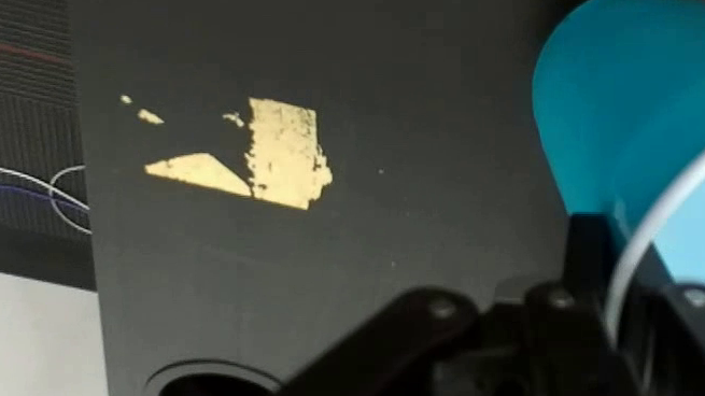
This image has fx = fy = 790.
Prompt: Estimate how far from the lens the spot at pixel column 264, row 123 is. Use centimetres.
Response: 30.2 cm.

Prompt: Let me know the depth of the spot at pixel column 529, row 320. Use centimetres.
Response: 12.3 cm.

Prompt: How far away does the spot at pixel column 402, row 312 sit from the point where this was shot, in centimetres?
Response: 12.3 cm.

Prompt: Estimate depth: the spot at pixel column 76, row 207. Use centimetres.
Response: 137.6 cm.

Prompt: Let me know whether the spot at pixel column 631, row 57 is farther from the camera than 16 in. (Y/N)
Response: N.

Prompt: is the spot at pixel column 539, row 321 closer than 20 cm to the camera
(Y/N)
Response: Y.

